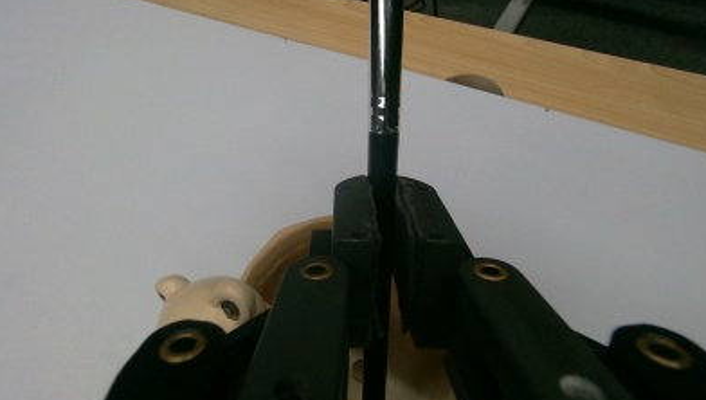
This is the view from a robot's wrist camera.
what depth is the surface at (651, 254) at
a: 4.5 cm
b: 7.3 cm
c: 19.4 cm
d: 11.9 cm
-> c: 19.4 cm
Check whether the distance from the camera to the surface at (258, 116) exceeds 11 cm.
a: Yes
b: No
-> a: Yes
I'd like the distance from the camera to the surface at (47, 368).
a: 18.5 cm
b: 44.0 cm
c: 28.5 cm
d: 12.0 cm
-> a: 18.5 cm
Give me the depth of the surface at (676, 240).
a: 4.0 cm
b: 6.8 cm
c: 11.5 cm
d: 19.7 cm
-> d: 19.7 cm
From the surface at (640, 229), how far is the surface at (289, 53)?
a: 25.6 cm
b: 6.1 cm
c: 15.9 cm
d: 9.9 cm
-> a: 25.6 cm
